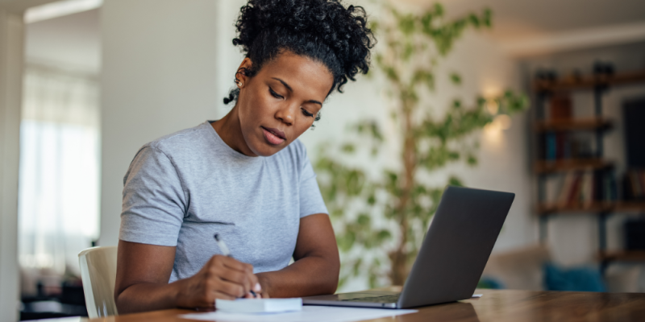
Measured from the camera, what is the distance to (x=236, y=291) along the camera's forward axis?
91cm

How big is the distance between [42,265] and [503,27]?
16.7 feet

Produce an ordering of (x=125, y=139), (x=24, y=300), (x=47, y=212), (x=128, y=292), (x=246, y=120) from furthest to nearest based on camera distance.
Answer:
(x=47, y=212), (x=24, y=300), (x=125, y=139), (x=246, y=120), (x=128, y=292)

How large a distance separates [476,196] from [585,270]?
2962 mm

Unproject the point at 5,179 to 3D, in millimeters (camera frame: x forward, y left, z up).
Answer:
(3061, 1630, -97)

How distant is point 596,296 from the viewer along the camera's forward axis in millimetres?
1176

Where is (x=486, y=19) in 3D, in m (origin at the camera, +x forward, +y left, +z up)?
(3.06, -0.84, 0.73)

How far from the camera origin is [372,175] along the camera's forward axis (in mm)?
3498

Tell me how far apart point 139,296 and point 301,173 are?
59 centimetres

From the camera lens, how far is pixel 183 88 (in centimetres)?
247

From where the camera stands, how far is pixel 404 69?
3.60 metres

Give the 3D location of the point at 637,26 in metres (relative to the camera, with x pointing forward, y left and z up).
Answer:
(5.03, -2.66, 1.14)

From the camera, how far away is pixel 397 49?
3492mm

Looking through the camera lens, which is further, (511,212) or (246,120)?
(511,212)

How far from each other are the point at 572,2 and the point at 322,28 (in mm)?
3696

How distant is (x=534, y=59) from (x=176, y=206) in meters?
5.39

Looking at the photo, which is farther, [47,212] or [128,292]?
[47,212]

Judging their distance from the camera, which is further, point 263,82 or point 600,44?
point 600,44

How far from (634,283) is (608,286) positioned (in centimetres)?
16

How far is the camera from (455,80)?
3127mm

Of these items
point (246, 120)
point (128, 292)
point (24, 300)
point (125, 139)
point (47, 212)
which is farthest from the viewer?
point (47, 212)

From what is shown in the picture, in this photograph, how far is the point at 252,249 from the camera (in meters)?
1.29

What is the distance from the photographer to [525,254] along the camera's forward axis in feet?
12.8
